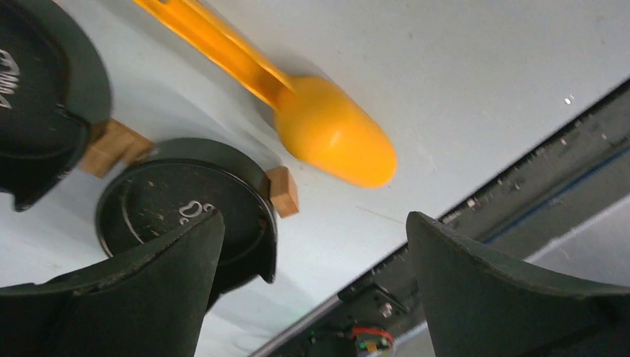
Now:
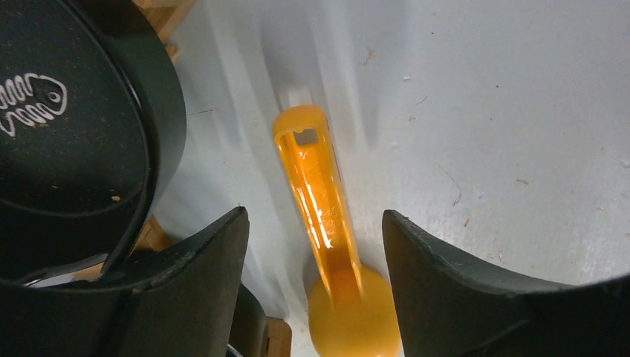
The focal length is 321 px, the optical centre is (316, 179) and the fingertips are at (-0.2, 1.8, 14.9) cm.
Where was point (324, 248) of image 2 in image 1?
[255, 82]
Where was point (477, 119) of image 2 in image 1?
out of view
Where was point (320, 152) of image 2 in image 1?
out of view
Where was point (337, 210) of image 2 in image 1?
[230, 40]
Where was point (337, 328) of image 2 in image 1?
[290, 123]
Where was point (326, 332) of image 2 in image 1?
[286, 132]
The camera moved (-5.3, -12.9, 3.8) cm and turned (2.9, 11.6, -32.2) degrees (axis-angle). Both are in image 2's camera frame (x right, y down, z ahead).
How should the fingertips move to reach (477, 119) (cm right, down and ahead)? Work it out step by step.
Match in image 1: out of view, so can't triangulate
Depth by eye ≈ 15.6 cm
Right of the camera = (x − centre x) × depth ÷ focal length = (477 − 316) × 15.6 ÷ 321 = 7.8 cm
Down from the camera = (y − centre y) × depth ÷ focal length = (119 − 179) × 15.6 ÷ 321 = -2.9 cm
From the fingertips = (right, down, depth) − fingertips = (7.8, -2.9, 15.6) − (-0.2, 1.8, 14.9) = (8.0, -4.7, 0.7) cm
Between the fingers? no
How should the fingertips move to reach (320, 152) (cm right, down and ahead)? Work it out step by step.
Match in image 1: out of view, so can't triangulate
Depth by eye ≈ 14.5 cm
Right of the camera = (x − centre x) × depth ÷ focal length = (320 − 316) × 14.5 ÷ 321 = 0.2 cm
Down from the camera = (y − centre y) × depth ÷ focal length = (152 − 179) × 14.5 ÷ 321 = -1.2 cm
From the fingertips = (right, down, depth) − fingertips = (0.2, -1.2, 14.5) − (-0.2, 1.8, 14.9) = (0.4, -3.0, -0.4) cm
Between the fingers? no
